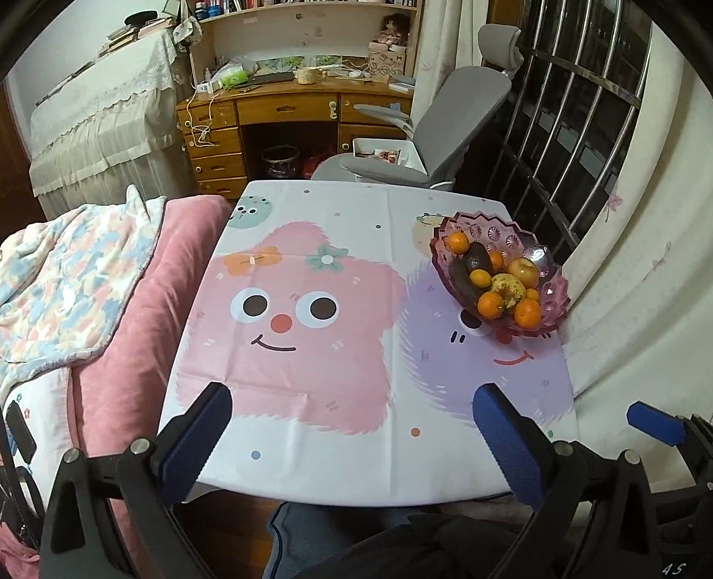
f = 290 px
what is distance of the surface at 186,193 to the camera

56.3in.

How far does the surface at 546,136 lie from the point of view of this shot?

It's 23.9in away.

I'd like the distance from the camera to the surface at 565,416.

That's 13.8in.

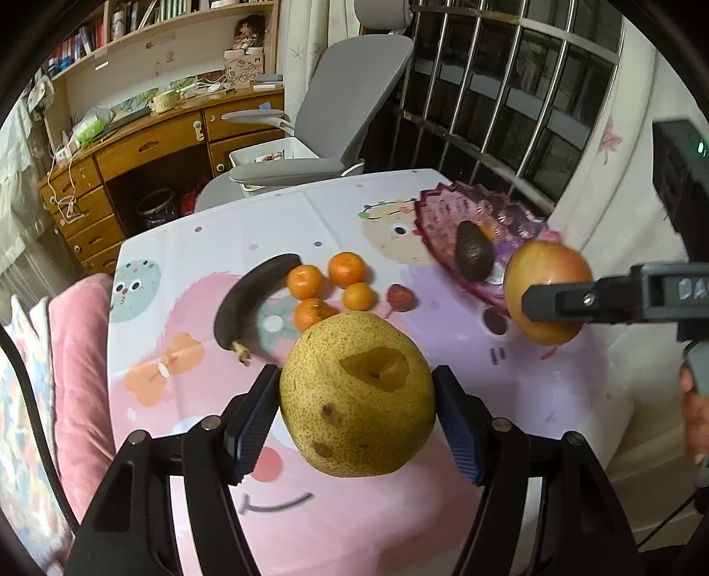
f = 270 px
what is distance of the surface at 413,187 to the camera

19.5in.

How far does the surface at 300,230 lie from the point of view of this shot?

It's 15.1in away.

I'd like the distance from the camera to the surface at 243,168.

That's 17.3in.

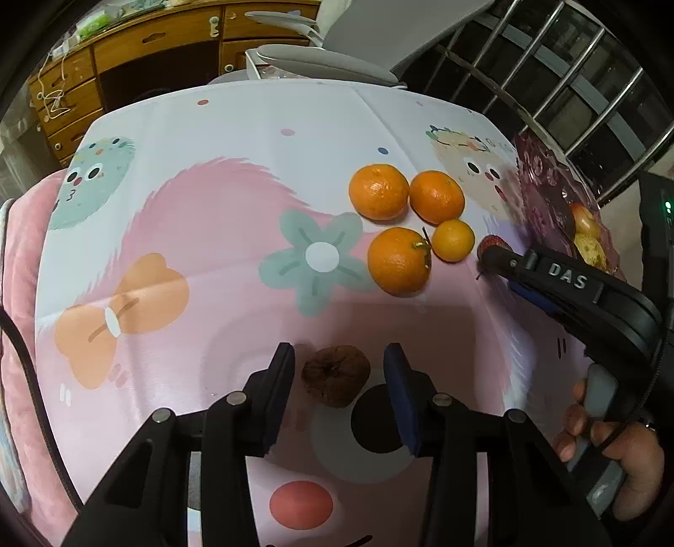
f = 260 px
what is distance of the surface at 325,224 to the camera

6.7in.

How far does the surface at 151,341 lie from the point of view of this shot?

It's 4.5in away.

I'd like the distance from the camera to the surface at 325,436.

That's 4.7in.

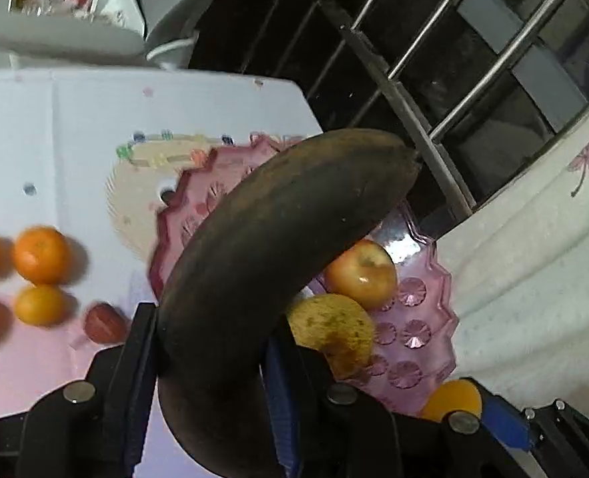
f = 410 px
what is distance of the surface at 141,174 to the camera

14.1in.

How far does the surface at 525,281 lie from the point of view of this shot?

It's 12.8in away.

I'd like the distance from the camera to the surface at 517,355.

That's 13.1in.

